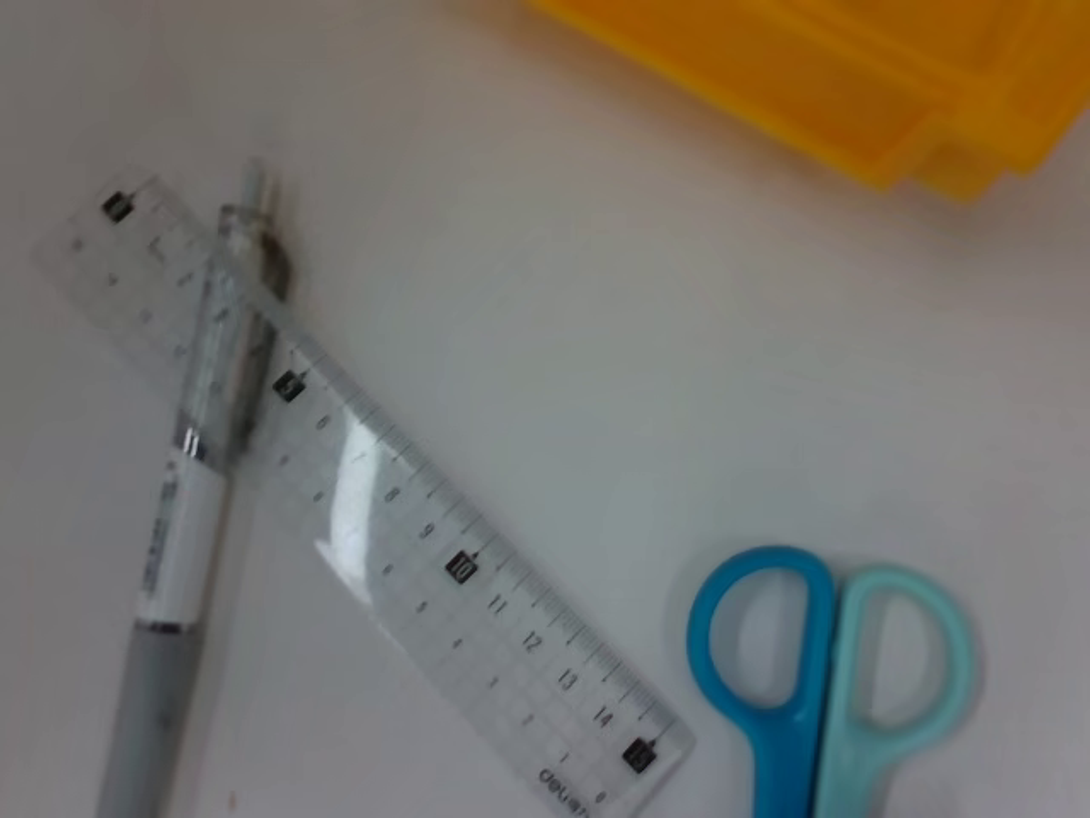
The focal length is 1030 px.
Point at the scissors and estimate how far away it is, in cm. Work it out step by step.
Pixel: (823, 757)
Edge pixels: (697, 681), (973, 681)
Size in the image = 973 - 697 = 276 px
Actual size ≈ 5.0 cm
Distance from the camera = focal length * actual size / size in the image = 1030 * 5.0 / 276 = 18.7 cm
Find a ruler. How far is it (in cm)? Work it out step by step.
Pixel: (573, 720)
Edge pixels: (317, 546), (418, 450)
Size in the image = sqrt((418 - 317)^2 + (546 - 450)^2) = 139 px
Actual size ≈ 2.8 cm
Distance from the camera = focal length * actual size / size in the image = 1030 * 2.8 / 139 = 20.7 cm
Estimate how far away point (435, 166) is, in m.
0.217
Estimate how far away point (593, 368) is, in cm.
20.8
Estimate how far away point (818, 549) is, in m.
0.200
